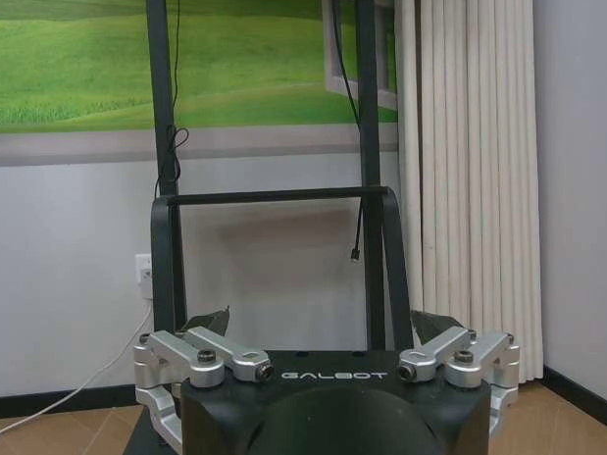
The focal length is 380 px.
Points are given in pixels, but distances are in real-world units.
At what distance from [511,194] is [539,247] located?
0.555 ft

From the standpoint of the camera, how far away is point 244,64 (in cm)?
104.5

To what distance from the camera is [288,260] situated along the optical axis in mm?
1100

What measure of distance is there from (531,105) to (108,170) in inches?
44.53

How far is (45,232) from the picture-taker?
1.012m

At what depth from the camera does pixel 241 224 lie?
3.527 ft

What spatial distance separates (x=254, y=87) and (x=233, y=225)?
0.383 metres

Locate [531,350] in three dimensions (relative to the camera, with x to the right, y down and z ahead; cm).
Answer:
(63.0, 34.0, 104.8)

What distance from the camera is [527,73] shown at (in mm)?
993

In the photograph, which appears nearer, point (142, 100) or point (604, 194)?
point (604, 194)

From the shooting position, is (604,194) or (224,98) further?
(224,98)

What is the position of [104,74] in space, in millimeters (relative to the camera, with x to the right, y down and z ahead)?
(-524, -404, 1001)

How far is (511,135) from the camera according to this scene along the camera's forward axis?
99.9cm

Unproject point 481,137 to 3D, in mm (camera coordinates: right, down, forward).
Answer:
(464, -233, 994)

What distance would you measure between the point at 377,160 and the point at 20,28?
0.969 meters

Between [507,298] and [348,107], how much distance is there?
0.683 meters

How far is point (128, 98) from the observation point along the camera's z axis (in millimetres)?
1014

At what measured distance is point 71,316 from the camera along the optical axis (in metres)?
1.034

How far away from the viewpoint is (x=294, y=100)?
3.507 ft

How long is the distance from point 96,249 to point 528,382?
126.5 cm
